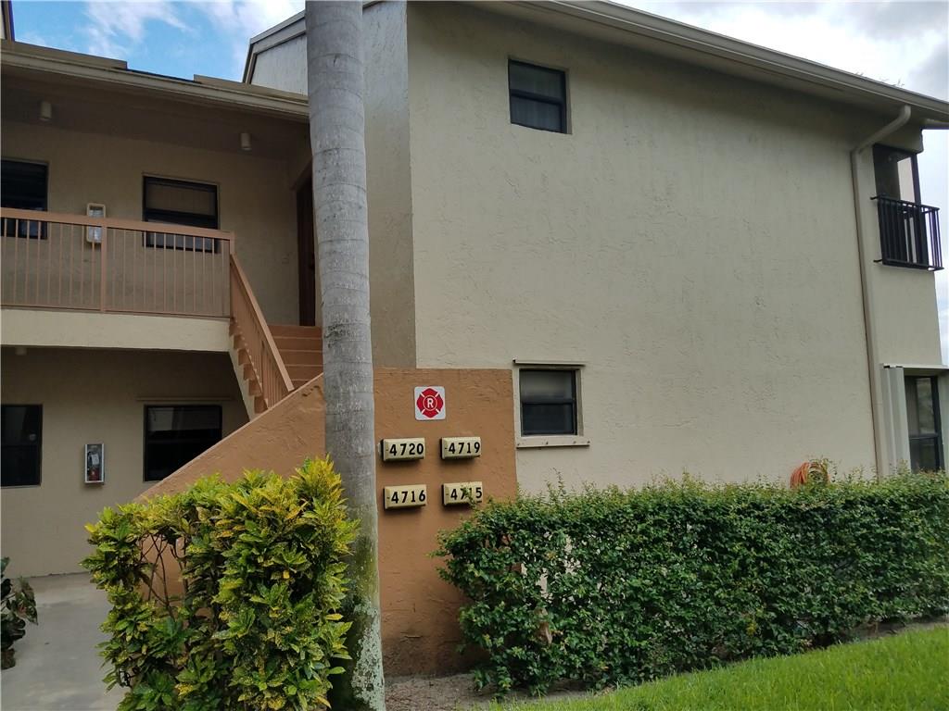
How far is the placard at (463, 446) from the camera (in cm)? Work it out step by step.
Opposite edges: (440, 448), (481, 447)
Real span ≈ 28.7 cm
Span in the image = √((481 − 440)² + (448 − 447)²) = 41 px
Focal length ≈ 710 px
Depth = focal length × real span ÷ span in the image = 710 × 28.7 ÷ 41 = 497.0 cm
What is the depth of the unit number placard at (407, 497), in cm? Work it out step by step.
Opposite edges: (383, 497), (427, 495)
Real span ≈ 29.1 cm
Span in the image = √((427 − 383)² + (497 − 495)²) = 44 px
Depth = focal length × real span ÷ span in the image = 710 × 29.1 ÷ 44 = 469.6 cm
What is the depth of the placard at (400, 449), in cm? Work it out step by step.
Opposite edges: (380, 450), (425, 449)
Real span ≈ 30.3 cm
Span in the image = √((425 − 380)² + (450 − 449)²) = 45 px
Depth = focal length × real span ÷ span in the image = 710 × 30.3 ÷ 45 = 478.1 cm
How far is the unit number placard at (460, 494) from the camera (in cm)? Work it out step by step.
Opposite edges: (441, 495), (483, 492)
Real span ≈ 28.8 cm
Span in the image = √((483 − 441)² + (495 − 492)²) = 42 px
Depth = focal length × real span ÷ span in the image = 710 × 28.8 ÷ 42 = 486.9 cm
